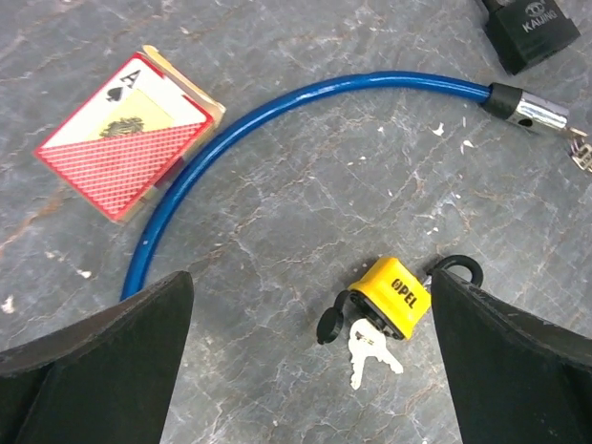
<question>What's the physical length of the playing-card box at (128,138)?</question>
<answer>Best guess, 9.6 centimeters.</answer>
